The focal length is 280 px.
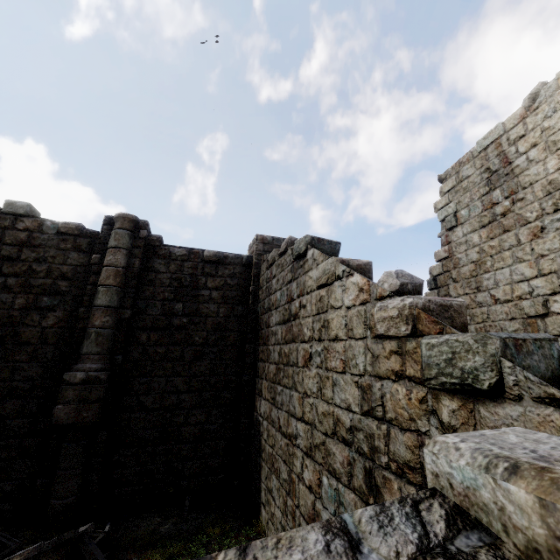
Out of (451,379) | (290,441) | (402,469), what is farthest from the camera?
(290,441)

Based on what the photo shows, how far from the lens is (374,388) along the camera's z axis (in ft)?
11.2

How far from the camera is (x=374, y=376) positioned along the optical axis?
346cm

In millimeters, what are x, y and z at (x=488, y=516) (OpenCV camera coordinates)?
(677, 768, 908)

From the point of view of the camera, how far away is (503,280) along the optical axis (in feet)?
22.4

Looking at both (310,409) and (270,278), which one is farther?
(270,278)

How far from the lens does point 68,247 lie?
343 inches

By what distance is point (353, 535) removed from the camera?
88 cm

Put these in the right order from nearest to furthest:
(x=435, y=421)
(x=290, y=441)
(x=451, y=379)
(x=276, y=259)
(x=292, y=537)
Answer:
(x=292, y=537), (x=451, y=379), (x=435, y=421), (x=290, y=441), (x=276, y=259)

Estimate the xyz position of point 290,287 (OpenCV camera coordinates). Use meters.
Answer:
(0.26, 0.18, 6.66)

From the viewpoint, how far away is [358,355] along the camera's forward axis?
3.82m

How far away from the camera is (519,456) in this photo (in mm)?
979

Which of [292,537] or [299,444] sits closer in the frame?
[292,537]

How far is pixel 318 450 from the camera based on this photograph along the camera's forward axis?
4477 millimetres

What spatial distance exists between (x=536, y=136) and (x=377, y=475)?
25.6 ft

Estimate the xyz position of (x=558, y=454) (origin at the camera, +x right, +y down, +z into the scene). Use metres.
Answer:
(1.00, 0.62, 1.00)

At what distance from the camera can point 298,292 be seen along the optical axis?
241 inches

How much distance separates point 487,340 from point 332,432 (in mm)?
2785

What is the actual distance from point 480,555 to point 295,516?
5.38 metres

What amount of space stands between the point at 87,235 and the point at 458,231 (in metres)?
11.5

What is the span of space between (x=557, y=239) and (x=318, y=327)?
17.4 feet

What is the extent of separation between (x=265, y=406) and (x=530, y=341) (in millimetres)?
6284

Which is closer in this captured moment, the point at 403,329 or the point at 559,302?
the point at 403,329
